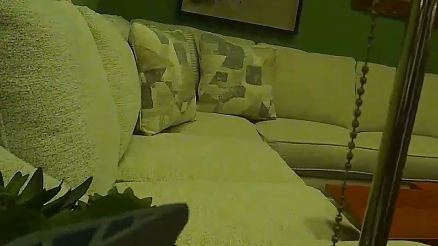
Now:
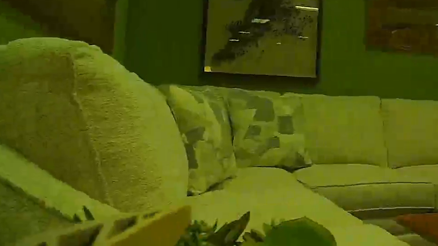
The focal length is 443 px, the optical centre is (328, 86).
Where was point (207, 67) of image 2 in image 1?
[185, 7]
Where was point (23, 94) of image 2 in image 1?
out of view
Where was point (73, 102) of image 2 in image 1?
out of view
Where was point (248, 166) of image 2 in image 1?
[209, 112]
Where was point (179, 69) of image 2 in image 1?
[156, 5]
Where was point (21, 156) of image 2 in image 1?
out of view
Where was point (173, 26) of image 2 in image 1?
out of view
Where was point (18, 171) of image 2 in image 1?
out of view
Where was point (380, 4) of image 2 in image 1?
out of view
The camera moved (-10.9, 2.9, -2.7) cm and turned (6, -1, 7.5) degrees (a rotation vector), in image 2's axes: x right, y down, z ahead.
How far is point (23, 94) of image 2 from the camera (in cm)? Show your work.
Same point in image 1: out of view, so can't triangulate
Estimated depth ≈ 50.6 cm
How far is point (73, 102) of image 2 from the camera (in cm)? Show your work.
Same point in image 1: out of view, so can't triangulate
Estimated depth ≈ 53.0 cm
